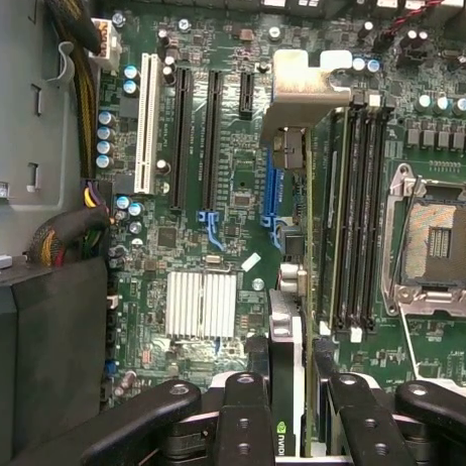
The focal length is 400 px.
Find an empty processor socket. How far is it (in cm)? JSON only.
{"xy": [437, 243], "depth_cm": 27.0}
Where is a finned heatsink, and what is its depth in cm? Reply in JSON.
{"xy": [200, 306], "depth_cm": 25.9}
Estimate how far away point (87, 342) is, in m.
0.213
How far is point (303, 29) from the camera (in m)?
0.260
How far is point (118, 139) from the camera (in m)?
0.256
